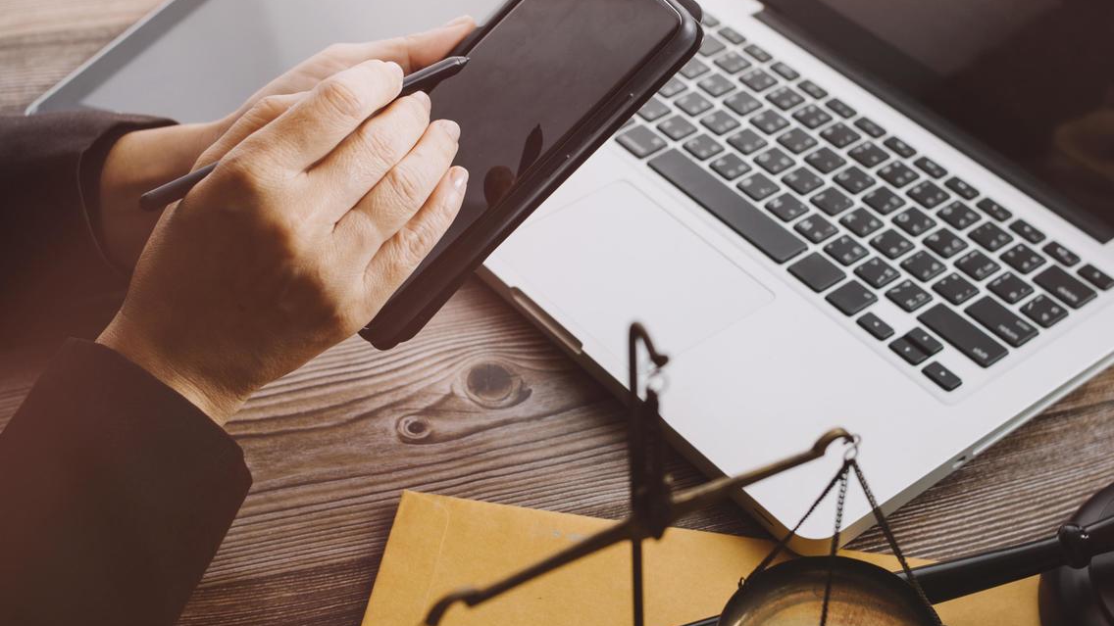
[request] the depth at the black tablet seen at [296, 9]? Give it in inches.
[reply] 40.2
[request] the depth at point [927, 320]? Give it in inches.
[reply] 32.5
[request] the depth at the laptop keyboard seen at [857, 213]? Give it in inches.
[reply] 34.8
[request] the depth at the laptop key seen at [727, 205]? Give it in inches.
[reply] 34.9
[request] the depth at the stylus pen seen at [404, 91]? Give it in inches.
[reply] 31.7
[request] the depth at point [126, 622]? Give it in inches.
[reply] 27.0
